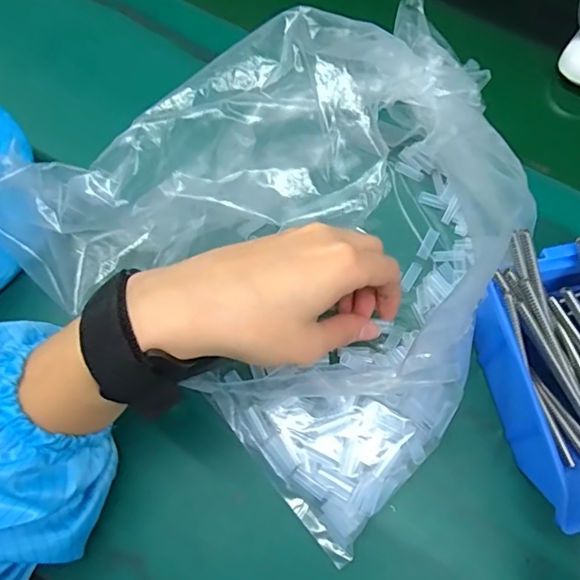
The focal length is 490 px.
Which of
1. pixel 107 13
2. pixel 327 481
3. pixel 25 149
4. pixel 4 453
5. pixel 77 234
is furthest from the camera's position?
pixel 107 13

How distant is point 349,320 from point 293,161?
0.142 meters

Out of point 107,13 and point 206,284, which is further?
point 107,13

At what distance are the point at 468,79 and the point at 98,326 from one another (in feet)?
0.946

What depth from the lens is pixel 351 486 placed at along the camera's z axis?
0.844 feet

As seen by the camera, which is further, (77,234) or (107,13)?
(107,13)

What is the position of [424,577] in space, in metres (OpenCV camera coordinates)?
(0.074, 0.156, 0.257)

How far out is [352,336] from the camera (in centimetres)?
27.4

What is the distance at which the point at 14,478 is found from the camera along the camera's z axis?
0.220m

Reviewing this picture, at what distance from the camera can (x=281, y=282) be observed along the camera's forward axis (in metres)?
0.224

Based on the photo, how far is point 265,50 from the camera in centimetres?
27.8

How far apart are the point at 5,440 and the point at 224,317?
109 mm

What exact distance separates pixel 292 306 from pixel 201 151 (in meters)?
0.133

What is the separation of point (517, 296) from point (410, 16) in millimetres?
181

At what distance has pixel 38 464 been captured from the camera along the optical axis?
0.226m

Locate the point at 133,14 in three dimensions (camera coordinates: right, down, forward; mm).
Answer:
(-134, -239, 453)

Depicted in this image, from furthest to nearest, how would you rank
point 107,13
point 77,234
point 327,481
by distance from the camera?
point 107,13 > point 77,234 > point 327,481

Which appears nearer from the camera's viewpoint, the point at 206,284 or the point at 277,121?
the point at 206,284

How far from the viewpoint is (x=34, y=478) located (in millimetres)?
228

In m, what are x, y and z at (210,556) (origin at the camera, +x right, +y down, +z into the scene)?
(-0.043, 0.146, 0.268)

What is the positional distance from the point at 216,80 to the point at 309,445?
0.203 metres

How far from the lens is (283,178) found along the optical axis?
0.276 meters

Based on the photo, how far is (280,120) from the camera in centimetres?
33.4
